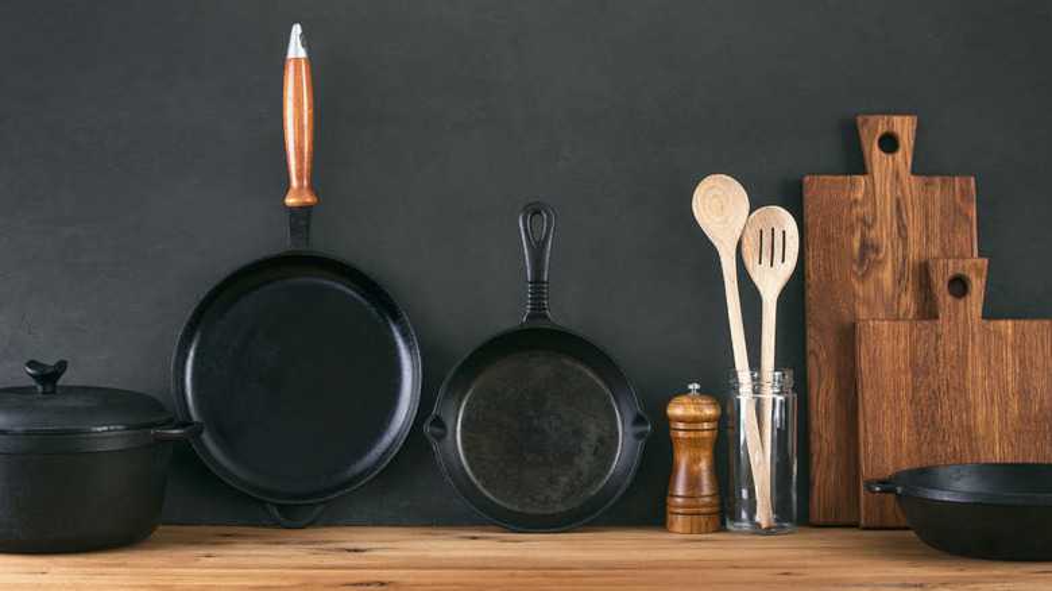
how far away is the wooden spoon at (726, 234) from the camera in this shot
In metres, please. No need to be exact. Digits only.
1.3
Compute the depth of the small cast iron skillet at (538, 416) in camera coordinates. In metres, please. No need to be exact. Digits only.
1.3
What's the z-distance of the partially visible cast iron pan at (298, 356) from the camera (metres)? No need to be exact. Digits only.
1.3
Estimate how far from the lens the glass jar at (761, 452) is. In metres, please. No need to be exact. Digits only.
1.2
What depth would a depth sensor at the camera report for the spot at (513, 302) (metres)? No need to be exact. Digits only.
1.3
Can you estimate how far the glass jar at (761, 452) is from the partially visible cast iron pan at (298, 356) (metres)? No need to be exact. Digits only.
0.4
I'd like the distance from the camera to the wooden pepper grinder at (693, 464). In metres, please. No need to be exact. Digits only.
1.2
